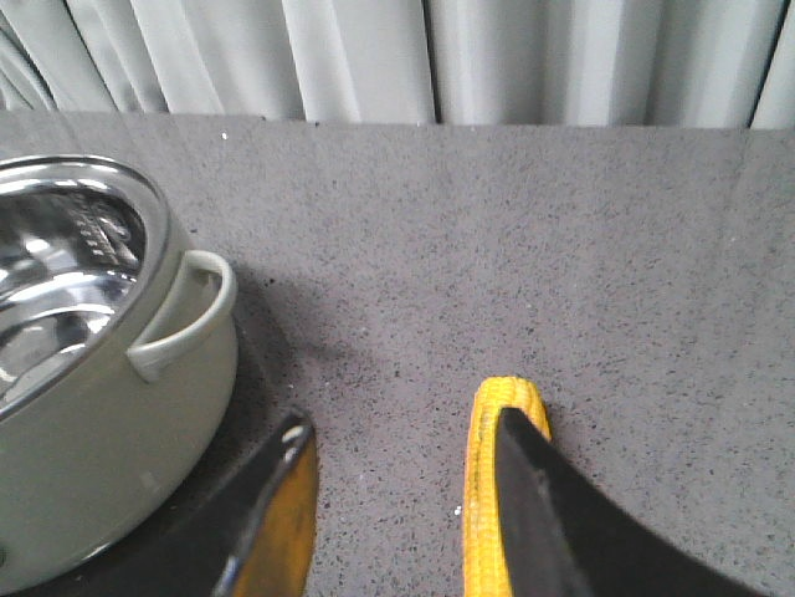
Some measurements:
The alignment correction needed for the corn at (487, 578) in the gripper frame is four centimetres to the right and fourteen centimetres down.
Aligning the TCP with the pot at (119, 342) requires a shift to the left.
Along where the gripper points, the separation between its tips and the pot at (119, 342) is sixteen centimetres.
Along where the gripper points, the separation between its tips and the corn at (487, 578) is eleven centimetres.
